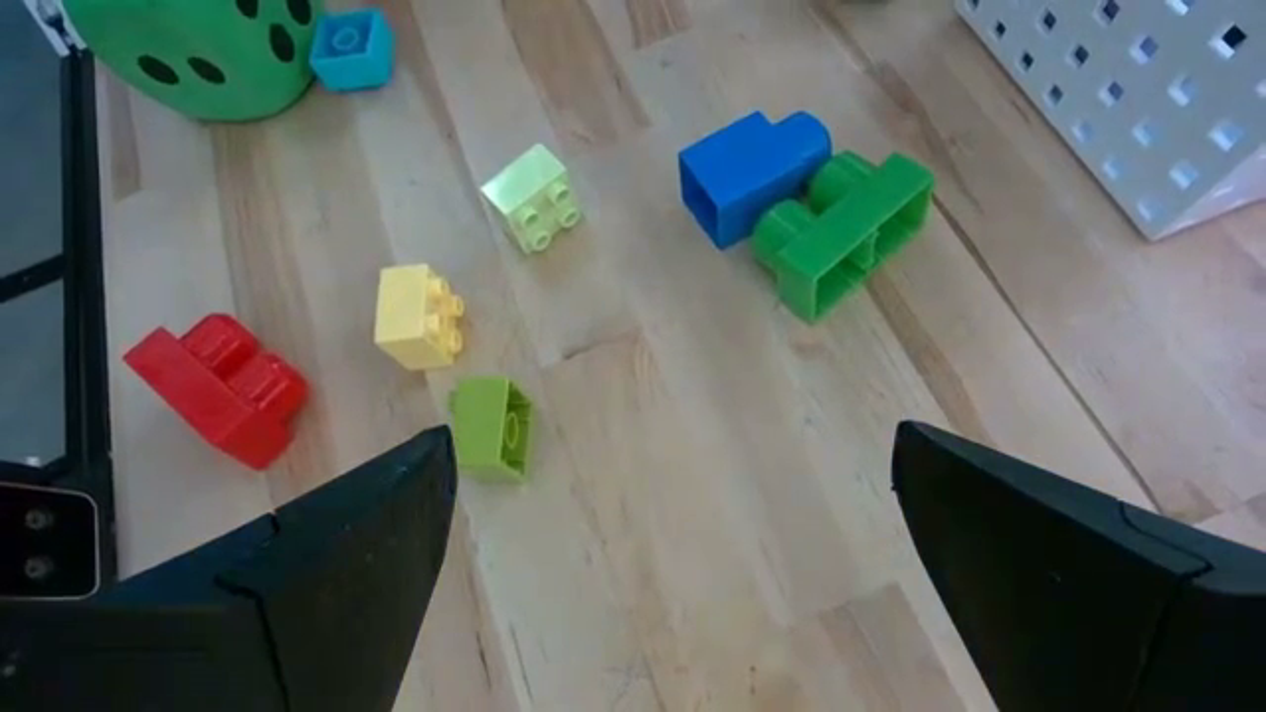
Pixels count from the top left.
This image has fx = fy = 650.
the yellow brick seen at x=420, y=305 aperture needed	0.030 m.
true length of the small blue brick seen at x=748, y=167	0.059 m.
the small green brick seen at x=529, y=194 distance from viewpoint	0.256 m.
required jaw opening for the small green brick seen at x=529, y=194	0.033 m.
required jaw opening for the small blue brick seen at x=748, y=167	0.035 m.
